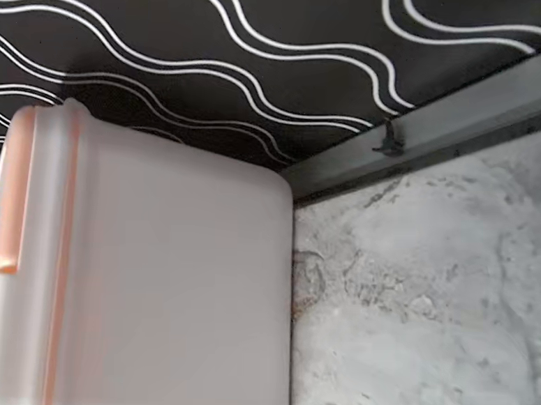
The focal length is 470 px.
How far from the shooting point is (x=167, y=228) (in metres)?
0.212

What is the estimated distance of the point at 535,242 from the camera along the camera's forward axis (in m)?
0.175

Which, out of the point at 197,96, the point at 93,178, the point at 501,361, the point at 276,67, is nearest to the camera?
the point at 501,361

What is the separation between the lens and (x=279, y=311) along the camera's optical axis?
0.242 meters

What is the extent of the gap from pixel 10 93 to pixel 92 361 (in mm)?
162

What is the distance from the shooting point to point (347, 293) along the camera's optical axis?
0.751ft

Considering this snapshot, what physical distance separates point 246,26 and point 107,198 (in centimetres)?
8.6

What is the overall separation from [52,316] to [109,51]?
119 millimetres

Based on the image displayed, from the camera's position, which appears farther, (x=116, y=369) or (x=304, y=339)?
(x=304, y=339)

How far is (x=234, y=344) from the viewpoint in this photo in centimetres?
22.1

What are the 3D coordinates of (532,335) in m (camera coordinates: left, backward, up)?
(-0.075, -0.168, -0.039)

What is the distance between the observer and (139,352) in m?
0.190

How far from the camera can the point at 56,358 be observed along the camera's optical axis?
167 millimetres

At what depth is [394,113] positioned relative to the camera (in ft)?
0.852

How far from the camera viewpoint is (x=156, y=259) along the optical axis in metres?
0.205

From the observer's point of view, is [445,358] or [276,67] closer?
[445,358]

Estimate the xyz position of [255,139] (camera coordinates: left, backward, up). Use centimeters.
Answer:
(1.2, -28.8, 3.3)

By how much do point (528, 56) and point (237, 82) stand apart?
0.356ft

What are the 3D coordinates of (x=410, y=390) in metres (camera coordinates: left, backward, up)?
(-0.050, -0.194, -0.067)

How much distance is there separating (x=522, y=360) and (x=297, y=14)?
0.442ft

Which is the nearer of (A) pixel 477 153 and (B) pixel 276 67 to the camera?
(A) pixel 477 153

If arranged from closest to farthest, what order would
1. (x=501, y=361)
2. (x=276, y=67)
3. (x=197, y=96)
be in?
1. (x=501, y=361)
2. (x=276, y=67)
3. (x=197, y=96)

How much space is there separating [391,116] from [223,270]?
4.21 inches
